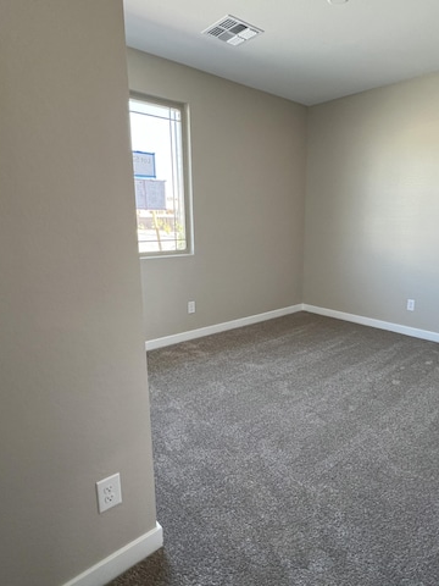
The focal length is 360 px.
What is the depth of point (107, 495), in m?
1.24
